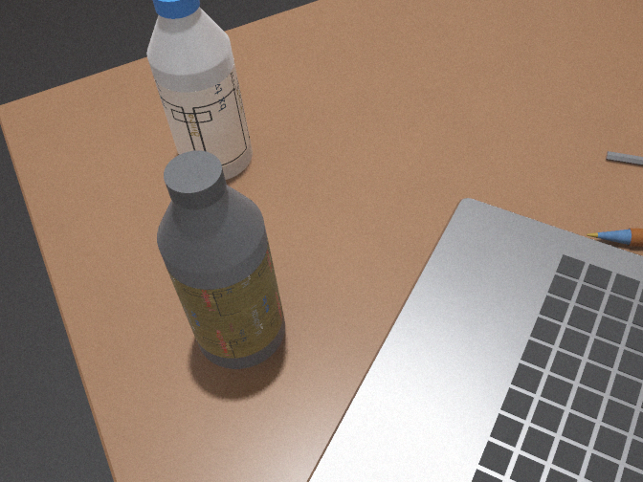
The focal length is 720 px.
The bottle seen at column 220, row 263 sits 390 mm from the camera.
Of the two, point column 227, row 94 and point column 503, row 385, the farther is point column 227, row 94.
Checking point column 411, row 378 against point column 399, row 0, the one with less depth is point column 411, row 378.
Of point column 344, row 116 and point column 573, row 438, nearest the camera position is point column 573, row 438.
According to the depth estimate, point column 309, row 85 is 649 mm from the camera.
